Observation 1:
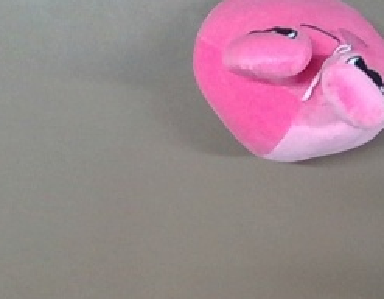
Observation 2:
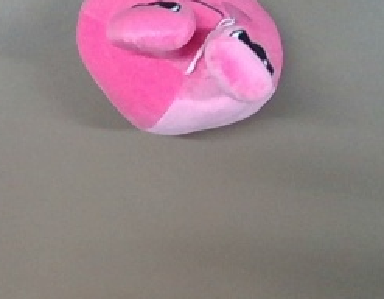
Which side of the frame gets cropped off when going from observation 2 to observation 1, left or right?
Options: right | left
right
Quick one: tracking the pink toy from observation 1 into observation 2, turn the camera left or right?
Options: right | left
left
